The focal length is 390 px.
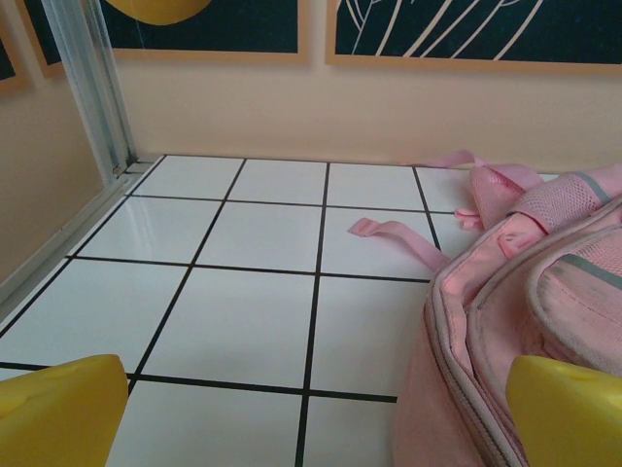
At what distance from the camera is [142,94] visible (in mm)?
467

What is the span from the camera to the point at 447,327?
18.8 centimetres

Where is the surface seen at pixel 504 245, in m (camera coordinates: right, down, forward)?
(0.136, 0.007, 0.266)

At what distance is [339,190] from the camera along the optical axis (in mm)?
404

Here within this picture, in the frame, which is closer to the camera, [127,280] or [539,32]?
[127,280]

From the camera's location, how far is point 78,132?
0.439 meters

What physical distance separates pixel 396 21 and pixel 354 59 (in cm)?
5.6

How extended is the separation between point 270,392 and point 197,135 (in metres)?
0.369

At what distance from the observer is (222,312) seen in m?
0.263

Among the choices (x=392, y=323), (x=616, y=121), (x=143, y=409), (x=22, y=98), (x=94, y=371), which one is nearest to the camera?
(x=94, y=371)

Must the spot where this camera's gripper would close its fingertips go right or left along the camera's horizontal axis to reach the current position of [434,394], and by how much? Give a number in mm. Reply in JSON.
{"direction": "right", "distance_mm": 59}

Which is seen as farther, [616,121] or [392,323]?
[616,121]

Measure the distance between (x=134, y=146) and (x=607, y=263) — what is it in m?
0.511

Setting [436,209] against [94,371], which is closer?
[94,371]

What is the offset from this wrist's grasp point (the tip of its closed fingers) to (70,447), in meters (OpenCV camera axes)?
(-0.048, 0.007, -0.020)

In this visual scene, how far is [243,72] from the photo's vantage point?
1.453ft

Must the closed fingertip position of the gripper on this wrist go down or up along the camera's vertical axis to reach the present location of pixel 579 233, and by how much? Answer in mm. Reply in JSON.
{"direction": "up", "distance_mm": 36}

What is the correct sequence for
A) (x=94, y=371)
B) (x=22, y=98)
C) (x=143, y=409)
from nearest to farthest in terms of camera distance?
(x=94, y=371), (x=143, y=409), (x=22, y=98)

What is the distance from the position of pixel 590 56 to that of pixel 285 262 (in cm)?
39.4

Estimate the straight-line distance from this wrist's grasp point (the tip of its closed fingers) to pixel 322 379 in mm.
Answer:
137

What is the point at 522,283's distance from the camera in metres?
0.206

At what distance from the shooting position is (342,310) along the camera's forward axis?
10.47 inches

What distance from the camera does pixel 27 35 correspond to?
14.47 inches

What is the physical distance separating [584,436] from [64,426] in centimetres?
9.7

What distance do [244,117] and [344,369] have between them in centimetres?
34.6

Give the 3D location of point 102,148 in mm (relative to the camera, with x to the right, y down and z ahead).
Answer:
(-255, -108, 471)

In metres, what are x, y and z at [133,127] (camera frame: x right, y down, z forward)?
(-0.225, -0.138, 0.490)
